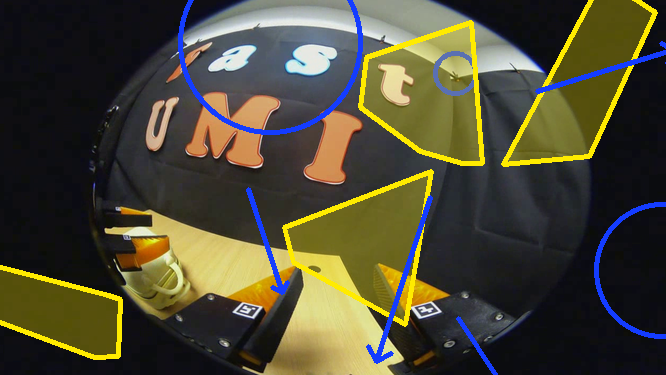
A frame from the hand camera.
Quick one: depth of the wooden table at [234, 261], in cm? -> 48.0 centimeters, roughly.
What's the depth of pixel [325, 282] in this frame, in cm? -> Somewhere near 50.4 centimeters.
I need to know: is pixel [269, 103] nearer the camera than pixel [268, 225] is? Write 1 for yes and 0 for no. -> 1
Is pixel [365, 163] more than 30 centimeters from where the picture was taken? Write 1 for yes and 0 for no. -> 1
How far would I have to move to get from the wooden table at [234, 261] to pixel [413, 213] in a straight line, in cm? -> Around 78.4 centimeters, point to point.
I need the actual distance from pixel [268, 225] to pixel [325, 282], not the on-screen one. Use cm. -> Roughly 32.9 centimeters.
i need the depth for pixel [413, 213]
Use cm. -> Maybe 71.8 centimeters.
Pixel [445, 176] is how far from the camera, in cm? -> I'd say 66.5 centimeters.
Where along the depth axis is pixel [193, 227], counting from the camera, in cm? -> Approximately 57.7 centimeters.
